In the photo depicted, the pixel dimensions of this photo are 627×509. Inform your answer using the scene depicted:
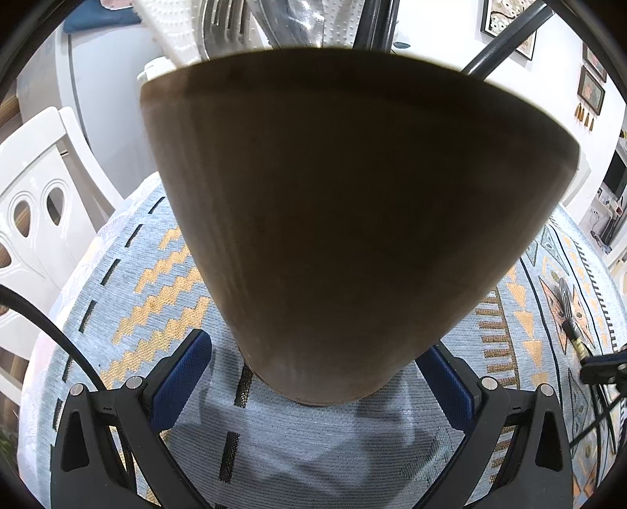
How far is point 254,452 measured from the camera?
3.40 inches

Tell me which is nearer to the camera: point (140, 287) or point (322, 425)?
point (322, 425)

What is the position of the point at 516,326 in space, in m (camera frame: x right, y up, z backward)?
(0.148, -0.041, -0.129)

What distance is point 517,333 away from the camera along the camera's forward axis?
126 mm

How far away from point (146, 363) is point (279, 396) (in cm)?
8.0

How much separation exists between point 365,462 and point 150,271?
0.18m

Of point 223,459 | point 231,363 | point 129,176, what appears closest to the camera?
point 223,459

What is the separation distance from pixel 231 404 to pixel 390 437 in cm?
7.9

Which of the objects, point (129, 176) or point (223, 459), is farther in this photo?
point (129, 176)

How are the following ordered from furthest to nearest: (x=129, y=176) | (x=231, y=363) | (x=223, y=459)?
1. (x=129, y=176)
2. (x=231, y=363)
3. (x=223, y=459)

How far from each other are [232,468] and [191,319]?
8.8 centimetres

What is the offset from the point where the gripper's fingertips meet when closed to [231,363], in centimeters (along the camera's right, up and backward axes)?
(-4.2, -1.4, 1.4)

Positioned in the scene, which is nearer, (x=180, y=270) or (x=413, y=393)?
(x=413, y=393)

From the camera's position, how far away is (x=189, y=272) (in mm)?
156

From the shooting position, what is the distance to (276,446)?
0.09 meters

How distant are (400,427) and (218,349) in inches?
4.05

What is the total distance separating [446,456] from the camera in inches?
3.17

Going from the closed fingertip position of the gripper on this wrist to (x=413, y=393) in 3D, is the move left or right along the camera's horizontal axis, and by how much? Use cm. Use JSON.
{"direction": "right", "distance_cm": 5.3}

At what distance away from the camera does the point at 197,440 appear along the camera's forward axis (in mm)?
87

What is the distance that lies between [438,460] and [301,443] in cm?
6.8

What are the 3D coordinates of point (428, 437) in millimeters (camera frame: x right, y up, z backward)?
(57, -83, -91)

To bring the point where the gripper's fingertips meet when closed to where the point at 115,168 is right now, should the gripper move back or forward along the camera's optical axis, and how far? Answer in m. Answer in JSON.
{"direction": "forward", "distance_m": 0.369}

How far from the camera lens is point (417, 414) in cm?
10.0

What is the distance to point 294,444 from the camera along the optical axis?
0.09 m

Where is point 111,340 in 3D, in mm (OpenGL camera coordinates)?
(-131, -46, -115)

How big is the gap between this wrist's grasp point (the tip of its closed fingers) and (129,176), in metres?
0.77

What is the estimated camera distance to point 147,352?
4.48 inches
